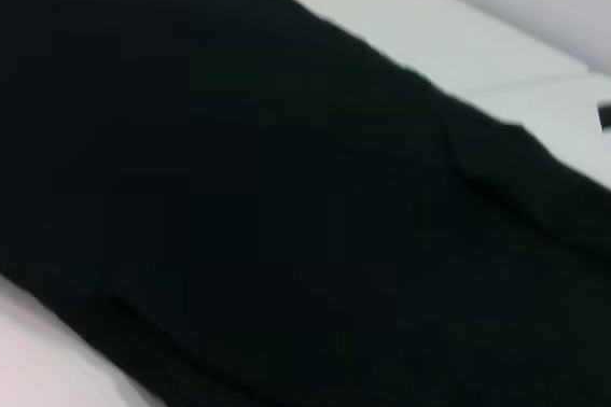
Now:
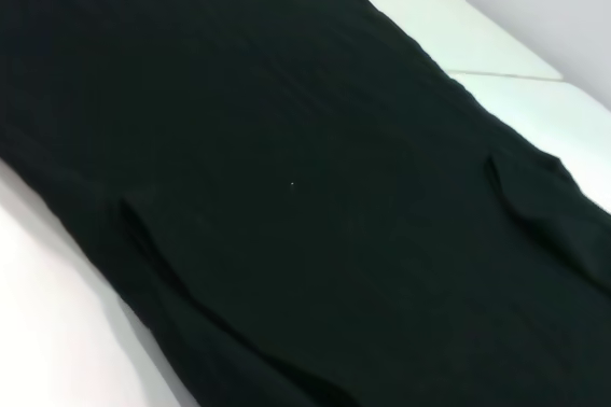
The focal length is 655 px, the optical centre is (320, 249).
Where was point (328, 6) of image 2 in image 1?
[336, 49]
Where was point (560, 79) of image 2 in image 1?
[587, 70]
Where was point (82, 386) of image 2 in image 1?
out of view
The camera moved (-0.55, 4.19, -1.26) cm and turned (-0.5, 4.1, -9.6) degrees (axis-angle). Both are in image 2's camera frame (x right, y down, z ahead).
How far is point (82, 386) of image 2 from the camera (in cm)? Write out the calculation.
Same point in image 1: out of view, so can't triangulate
Depth: about 25.1 cm
